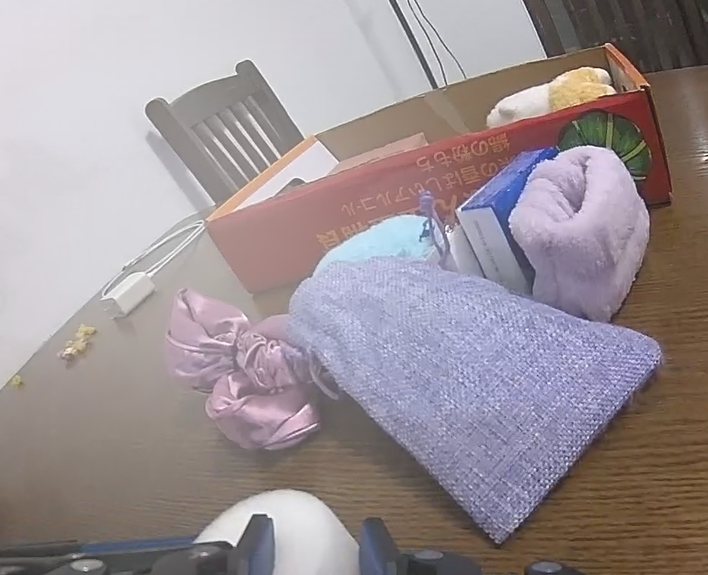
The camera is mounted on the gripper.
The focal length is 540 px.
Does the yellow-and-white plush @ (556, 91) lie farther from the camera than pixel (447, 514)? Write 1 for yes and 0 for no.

1

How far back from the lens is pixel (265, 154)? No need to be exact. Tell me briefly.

I'd estimate 1205 mm.

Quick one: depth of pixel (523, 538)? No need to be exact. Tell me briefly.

About 148 mm.

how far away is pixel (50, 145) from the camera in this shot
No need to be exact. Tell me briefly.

Maybe 801 mm.

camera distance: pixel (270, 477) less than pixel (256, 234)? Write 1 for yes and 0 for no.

1

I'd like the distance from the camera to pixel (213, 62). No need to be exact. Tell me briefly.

Maybe 1195 mm.

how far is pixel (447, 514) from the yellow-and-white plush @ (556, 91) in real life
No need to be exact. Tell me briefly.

Approximately 361 mm.

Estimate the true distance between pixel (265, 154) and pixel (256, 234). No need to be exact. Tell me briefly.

Straight line: 858 mm.

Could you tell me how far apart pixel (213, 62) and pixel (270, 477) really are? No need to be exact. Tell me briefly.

1191 mm

